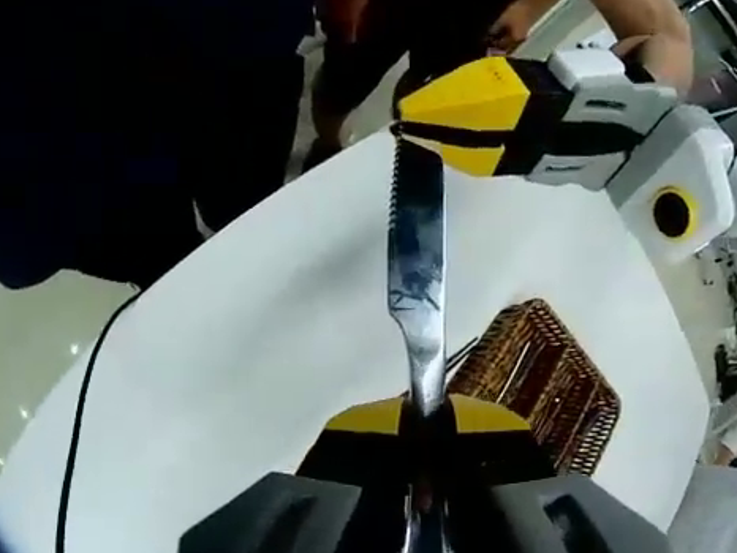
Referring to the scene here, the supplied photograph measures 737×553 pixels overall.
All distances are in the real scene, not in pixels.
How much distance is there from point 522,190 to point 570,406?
0.34m

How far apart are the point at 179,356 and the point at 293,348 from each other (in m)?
0.11

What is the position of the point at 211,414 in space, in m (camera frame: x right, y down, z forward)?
(-0.145, 0.125, 0.259)

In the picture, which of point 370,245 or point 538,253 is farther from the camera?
point 538,253

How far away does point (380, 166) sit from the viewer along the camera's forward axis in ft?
1.26

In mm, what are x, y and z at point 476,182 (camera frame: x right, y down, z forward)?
(153, -134, 445)

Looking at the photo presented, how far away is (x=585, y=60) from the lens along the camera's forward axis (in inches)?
3.43

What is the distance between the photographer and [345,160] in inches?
14.47

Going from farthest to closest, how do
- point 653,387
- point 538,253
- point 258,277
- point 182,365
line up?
point 653,387 > point 538,253 > point 258,277 > point 182,365

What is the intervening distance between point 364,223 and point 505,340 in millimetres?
208

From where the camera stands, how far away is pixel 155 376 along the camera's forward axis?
0.25m

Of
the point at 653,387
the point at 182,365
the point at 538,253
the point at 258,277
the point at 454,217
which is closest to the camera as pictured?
the point at 182,365

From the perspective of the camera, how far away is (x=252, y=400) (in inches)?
10.94

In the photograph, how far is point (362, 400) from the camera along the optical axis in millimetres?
319

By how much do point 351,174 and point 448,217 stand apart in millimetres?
134

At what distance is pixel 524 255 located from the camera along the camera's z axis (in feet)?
1.49

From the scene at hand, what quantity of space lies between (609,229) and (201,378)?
78.8 cm

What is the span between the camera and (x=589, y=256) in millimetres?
534

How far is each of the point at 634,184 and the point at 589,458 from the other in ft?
1.38

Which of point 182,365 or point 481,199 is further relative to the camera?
point 481,199

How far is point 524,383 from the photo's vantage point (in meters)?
0.37

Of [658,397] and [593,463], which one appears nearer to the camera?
[593,463]

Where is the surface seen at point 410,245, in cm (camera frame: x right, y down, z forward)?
(1.4, -1.0, 11.0)
